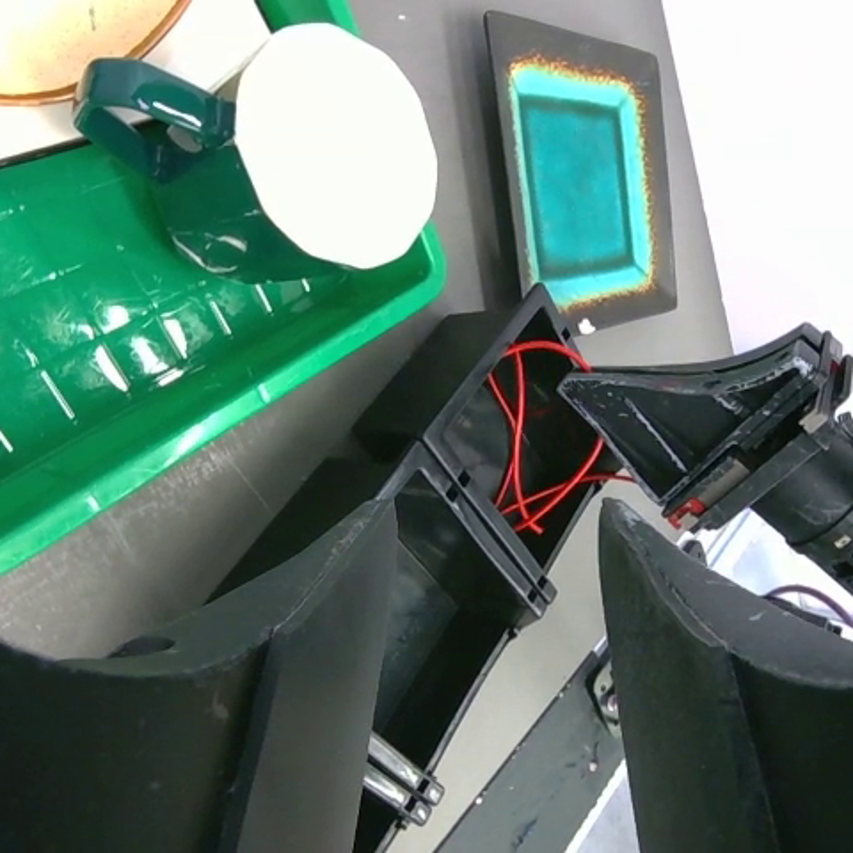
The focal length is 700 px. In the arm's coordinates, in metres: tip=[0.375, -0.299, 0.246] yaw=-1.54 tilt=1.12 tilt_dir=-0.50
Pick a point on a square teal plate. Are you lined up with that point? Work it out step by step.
Square teal plate: pixel (576, 96)
Spot straight below the gripper: (133, 480)
Offset right in the picture ≈ 0.294 m
Offset up in the picture ≈ 0.266 m
Picture right, in the arm's axes = (cos(yaw), sin(yaw)) = (cos(-1.54), sin(-1.54)) = (0.031, -1.000)
Picture up, in the arm's axes = (-sin(yaw), cos(yaw)) = (1.000, 0.031)
Move = offset right × picture right + offset up × picture up = 0.294 × (0.031, -1.000) + 0.266 × (1.000, 0.031) = (0.275, -0.286) m
New position = tip + move = (0.375, -0.299) + (0.275, -0.286) = (0.650, -0.585) m
Length of the move = √(0.275² + (-0.286)²) = 0.397 m
Lined up (within 0.02 m)? 0.397 ≥ 0.02, so no
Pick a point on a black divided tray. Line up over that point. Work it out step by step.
Black divided tray: pixel (438, 404)
Spot straight below the gripper: (133, 480)
Offset right in the picture ≈ 0.122 m
Offset up in the picture ≈ 0.034 m
Picture right, in the arm's axes = (cos(yaw), sin(yaw)) = (cos(-1.54), sin(-1.54)) = (0.031, -1.000)
Picture up, in the arm's axes = (-sin(yaw), cos(yaw)) = (1.000, 0.031)
Move = offset right × picture right + offset up × picture up = 0.122 × (0.031, -1.000) + 0.034 × (1.000, 0.031) = (0.038, -0.121) m
New position = tip + move = (0.375, -0.299) + (0.038, -0.121) = (0.413, -0.420) m
Length of the move = √(0.038² + (-0.121)²) = 0.127 m
Lined up already (within 0.02 m)? 0.127 ≥ 0.02, so no
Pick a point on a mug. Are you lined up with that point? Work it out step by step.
Mug: pixel (295, 173)
Spot straight below the gripper: (133, 480)
Offset right in the picture ≈ 0.011 m
Offset up in the picture ≈ 0.107 m
Picture right, in the arm's axes = (cos(yaw), sin(yaw)) = (cos(-1.54), sin(-1.54)) = (0.031, -1.000)
Picture up, in the arm's axes = (-sin(yaw), cos(yaw)) = (1.000, 0.031)
Move = offset right × picture right + offset up × picture up = 0.011 × (0.031, -1.000) + 0.107 × (1.000, 0.031) = (0.107, -0.008) m
New position = tip + move = (0.375, -0.299) + (0.107, -0.008) = (0.482, -0.307) m
Length of the move = √(0.107² + (-0.008)²) = 0.107 m
Lined up (within 0.02 m)? 0.107 ≥ 0.02, so no
